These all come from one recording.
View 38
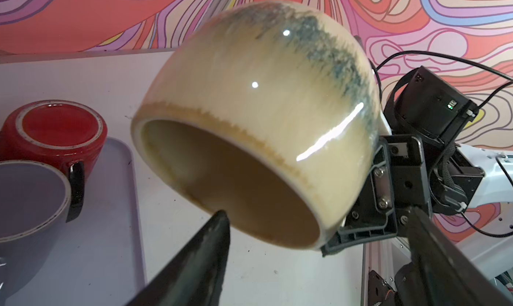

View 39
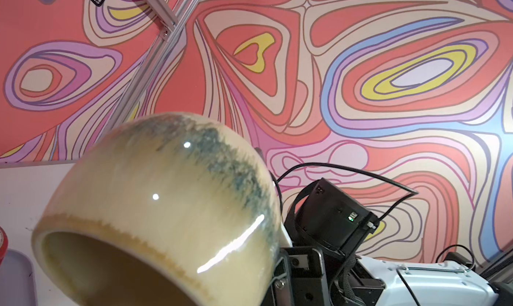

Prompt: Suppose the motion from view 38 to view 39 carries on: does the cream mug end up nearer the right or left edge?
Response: left

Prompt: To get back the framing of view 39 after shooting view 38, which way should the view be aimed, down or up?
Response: up

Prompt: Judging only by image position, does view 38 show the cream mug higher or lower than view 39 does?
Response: higher

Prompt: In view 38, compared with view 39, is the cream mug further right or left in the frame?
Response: right

